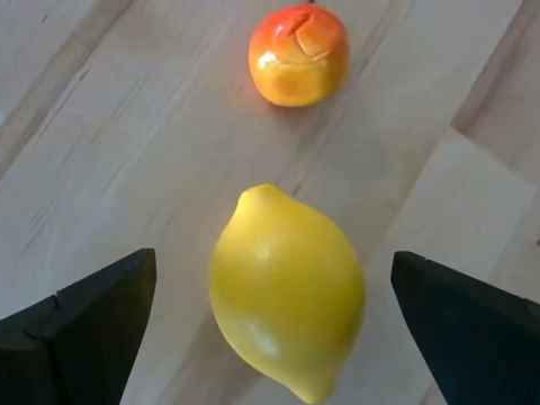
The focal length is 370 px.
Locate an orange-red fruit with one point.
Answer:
[298,54]

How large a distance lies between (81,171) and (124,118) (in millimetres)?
23

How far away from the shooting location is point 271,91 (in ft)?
0.394

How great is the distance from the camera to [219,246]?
4.11 inches

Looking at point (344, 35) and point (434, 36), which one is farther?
point (434, 36)

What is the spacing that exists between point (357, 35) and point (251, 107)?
0.166ft

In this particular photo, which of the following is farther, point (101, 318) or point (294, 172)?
point (294, 172)

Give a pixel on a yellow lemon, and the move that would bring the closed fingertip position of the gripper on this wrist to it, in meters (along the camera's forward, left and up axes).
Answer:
[287, 293], offset (-0.018, -0.004, -0.003)

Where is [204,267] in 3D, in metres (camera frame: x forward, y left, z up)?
(0.125, 0.023, -0.023)

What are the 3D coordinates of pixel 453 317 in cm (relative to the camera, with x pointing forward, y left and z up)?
(8.1, -3.9, -2.5)

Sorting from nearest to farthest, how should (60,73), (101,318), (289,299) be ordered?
(101,318) → (289,299) → (60,73)

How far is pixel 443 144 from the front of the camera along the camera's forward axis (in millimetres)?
147

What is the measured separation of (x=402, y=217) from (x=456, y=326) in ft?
0.214

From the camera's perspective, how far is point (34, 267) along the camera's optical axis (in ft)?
0.373

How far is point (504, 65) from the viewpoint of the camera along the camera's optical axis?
0.155 meters

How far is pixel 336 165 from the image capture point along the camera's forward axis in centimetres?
13.7

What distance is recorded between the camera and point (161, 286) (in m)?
0.122

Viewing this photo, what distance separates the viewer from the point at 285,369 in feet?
0.324

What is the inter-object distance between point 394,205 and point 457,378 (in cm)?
7.1
